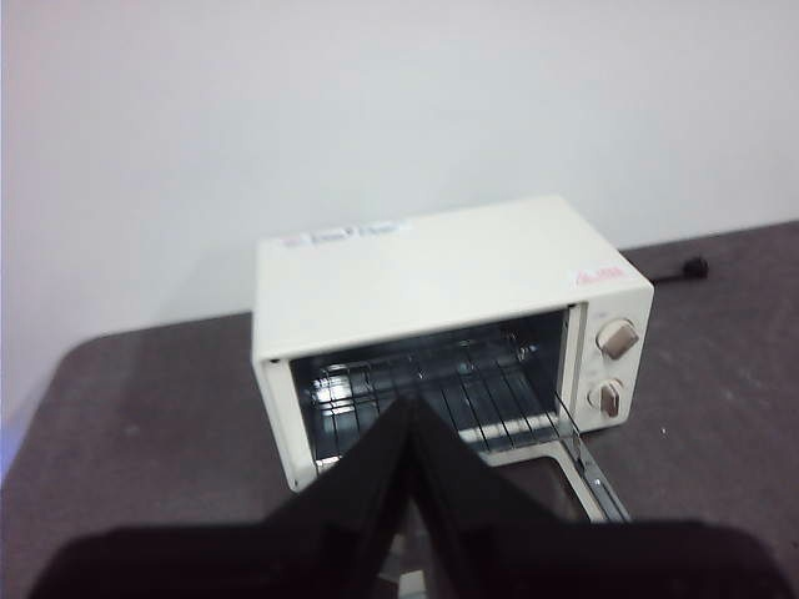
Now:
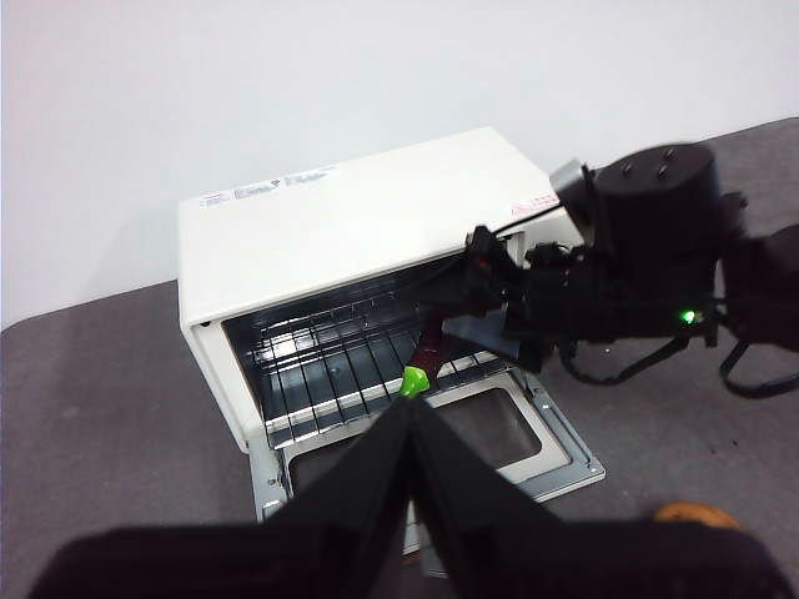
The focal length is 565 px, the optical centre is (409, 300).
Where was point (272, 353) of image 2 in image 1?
[329, 394]
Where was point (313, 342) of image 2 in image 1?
[369, 388]
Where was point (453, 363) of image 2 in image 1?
[505, 425]
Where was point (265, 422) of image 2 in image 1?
[315, 462]
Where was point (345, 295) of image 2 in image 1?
[403, 346]
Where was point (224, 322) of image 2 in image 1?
[291, 361]
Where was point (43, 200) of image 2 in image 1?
[135, 229]
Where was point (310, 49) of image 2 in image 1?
[394, 112]
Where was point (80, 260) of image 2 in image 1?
[160, 286]
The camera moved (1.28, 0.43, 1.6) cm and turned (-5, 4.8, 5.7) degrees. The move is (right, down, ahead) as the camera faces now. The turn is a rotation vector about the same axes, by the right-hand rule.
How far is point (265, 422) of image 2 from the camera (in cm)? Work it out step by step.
In image 1: (315, 462)
Lens distortion: small
With the camera's turn undone = (315, 462) rotated by (5, -4.8, -5.7) degrees = (282, 423)
Disparity in x = 282 - 265 = 17 px
Pixels from centre = 282 - 409 = -127 px
Depth = (focal length · move right - pixels from centre · move ahead) / disparity = (565 · 1.28 - (-127) · 1.6) / 17 = (723.2 - (-203.2)) / 17 = 926.4 / 17 = 54.5 cm
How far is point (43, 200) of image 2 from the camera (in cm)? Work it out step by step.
In image 1: (135, 229)
Lens distortion: small
With the camera's turn undone = (135, 229) rotated by (5, -4.8, -5.7) degrees = (61, 206)
Disparity in x = 61 - 43 = 18 px
Pixels from centre = 61 - 409 = -348 px
Depth = (focal length · move right - pixels from centre · move ahead) / disparity = (565 · 1.28 - (-348) · 1.6) / 18 = (723.2 - (-556.8)) / 18 = 1280 / 18 = 71.1 cm
